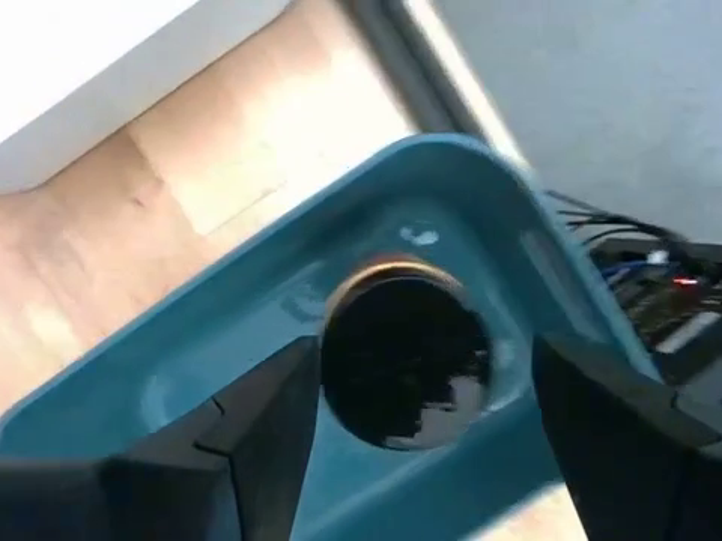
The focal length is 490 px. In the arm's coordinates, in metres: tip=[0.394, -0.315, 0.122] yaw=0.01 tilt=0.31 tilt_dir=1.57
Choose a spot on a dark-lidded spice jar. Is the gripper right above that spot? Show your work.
Dark-lidded spice jar: at (405, 358)
Where the gripper would land: (417, 339)
Gap right in the picture ≈ -0.003 m
Gap up in the picture ≈ -0.005 m
Picture right, in the arm's axes = (cos(yaw), sin(yaw)) = (cos(0.01), sin(0.01)) = (1.000, 0.010)
Picture up, in the arm's axes = (-sin(yaw), cos(yaw)) = (-0.010, 1.000)
Move = gap right × picture right + gap up × picture up = -0.003 × (1.000, 0.010) + (-0.005) × (-0.010, 1.000) = (-0.003, -0.005) m
Goal = tip + move = (0.394, -0.315) + (-0.003, -0.005) = (0.391, -0.320) m
Distance to move = √((-0.003)² + (-0.005)²) = 0.006 m
Lined up (within 0.02 m)? 0.006 < 0.02, so yes
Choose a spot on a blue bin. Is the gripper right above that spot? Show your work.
Blue bin: at (89, 406)
Where the gripper would land: (417, 339)
Gap right in the picture ≈ -0.124 m
Gap up in the picture ≈ -0.039 m
Picture right, in the arm's axes = (cos(yaw), sin(yaw)) = (cos(0.01), sin(0.01)) = (1.000, 0.010)
Picture up, in the arm's axes = (-sin(yaw), cos(yaw)) = (-0.010, 1.000)
Move = gap right × picture right + gap up × picture up = -0.124 × (1.000, 0.010) + (-0.039) × (-0.010, 1.000) = (-0.124, -0.040) m
Goal = tip + move = (0.394, -0.315) + (-0.124, -0.040) = (0.270, -0.355) m
Distance to move = √((-0.124)² + (-0.040)²) = 0.130 m
Lined up (within 0.02 m)? 0.130 ≥ 0.02, so no
